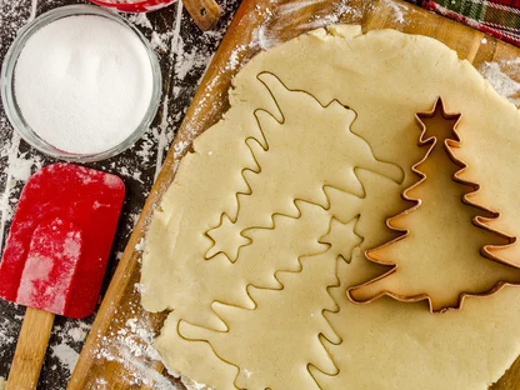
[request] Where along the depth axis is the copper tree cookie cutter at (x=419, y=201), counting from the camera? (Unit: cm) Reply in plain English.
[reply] Roughly 54.3 cm from the viewpoint.
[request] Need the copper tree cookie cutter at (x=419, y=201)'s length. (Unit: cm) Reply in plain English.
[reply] Roughly 12.0 cm.
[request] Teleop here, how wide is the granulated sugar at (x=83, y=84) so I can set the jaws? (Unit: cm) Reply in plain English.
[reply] Maybe 8.2 cm.
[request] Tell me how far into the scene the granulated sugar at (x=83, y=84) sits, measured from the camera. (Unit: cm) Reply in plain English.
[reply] Roughly 56.5 cm.
